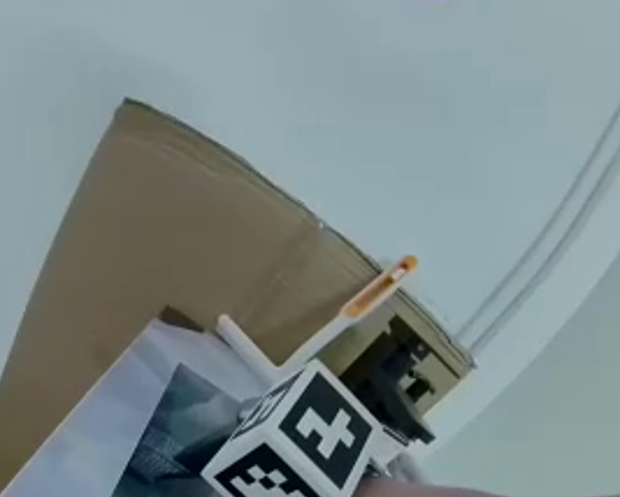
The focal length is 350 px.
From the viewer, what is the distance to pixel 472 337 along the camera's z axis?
1.821 feet

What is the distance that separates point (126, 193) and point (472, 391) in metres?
0.59

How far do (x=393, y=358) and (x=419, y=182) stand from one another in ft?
0.81

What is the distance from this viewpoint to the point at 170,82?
455 mm

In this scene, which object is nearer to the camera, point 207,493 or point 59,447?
point 59,447

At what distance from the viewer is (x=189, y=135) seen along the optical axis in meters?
0.45

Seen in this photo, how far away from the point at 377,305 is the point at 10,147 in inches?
22.55

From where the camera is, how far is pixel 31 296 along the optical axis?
16.81 inches

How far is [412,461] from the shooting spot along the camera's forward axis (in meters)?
0.51

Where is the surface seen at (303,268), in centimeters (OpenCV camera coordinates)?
(-0.9, 2.5, 48.2)

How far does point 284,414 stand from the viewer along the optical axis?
0.565 ft

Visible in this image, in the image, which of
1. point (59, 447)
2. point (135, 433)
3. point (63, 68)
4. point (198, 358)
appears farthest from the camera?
point (63, 68)

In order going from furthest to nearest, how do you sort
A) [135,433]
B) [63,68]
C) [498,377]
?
[498,377] → [63,68] → [135,433]

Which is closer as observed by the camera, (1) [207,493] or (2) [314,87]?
(1) [207,493]

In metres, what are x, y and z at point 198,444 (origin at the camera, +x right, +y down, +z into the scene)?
(-0.095, 0.177, 0.275)

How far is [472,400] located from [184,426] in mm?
461

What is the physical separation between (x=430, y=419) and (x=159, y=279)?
471mm

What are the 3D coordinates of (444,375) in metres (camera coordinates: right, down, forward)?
(0.207, 0.172, 0.517)

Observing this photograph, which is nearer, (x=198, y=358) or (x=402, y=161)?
(x=198, y=358)

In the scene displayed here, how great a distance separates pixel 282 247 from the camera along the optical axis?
0.48 m

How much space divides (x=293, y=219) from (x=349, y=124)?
145 mm

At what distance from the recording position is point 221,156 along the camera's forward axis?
1.515ft

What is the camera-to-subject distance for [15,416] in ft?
1.39
